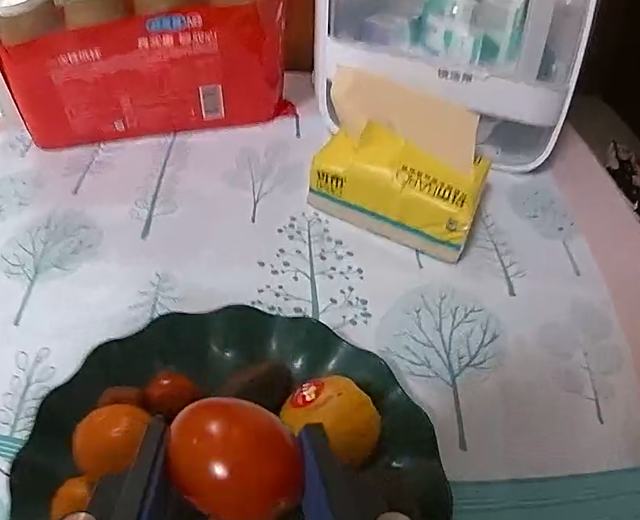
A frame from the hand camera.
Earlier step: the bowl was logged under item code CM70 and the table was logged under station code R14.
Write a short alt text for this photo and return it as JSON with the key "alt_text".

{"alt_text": "A gripper reaching around a red tomato in a dark bowl of fruit on a tree-patterned tablecloth"}

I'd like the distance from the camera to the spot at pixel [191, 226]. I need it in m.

0.369

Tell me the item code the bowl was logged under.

The bowl was logged under item code CM70.

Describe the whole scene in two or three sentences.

A dark, scalloped bowl holding a large red tomato and several orange and brownish fruits sits on a pale tablecloth printed with trees. The two fingers of a gripper are on either side of the tomato. Behind the bowl are an open yellow pack of tissues, a red plastic-wrapped package and a white case with a clear front.

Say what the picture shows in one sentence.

The picture shows a gripper at a bowl of fruit with a big red tomato, on a table that also holds a yellow tissue pack, a red package and a white case.

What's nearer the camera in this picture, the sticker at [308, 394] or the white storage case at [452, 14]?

sticker

